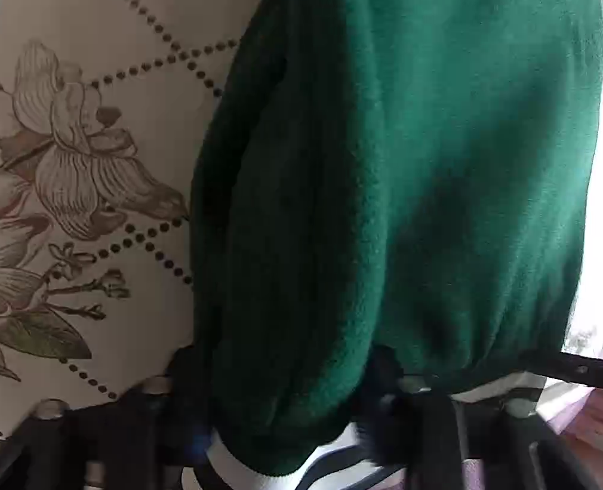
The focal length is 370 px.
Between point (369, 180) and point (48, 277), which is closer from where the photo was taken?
point (369, 180)

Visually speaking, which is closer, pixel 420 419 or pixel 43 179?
pixel 420 419

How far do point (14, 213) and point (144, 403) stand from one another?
101 millimetres

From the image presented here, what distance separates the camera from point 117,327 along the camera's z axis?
140 mm

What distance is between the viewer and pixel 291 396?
8.1 centimetres

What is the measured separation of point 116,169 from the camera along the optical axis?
0.127 m

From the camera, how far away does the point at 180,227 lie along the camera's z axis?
143mm

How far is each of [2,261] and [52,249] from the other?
0.025 m

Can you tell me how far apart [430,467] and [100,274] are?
134 mm

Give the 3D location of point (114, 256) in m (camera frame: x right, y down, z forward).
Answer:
(-0.075, 0.005, 0.134)

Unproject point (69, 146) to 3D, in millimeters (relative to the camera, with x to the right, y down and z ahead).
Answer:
(-89, -37, 117)

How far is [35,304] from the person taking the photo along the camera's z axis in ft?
0.402

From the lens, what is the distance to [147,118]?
12.8cm

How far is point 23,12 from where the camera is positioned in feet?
0.306

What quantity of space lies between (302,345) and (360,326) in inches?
0.53

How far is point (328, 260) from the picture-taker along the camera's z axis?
0.078 metres

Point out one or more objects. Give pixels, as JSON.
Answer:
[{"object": "dark green fleece garment", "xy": [429, 112]}, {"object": "white-and-dark striped ribbed hem", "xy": [268, 489]}]

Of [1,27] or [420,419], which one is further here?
[1,27]
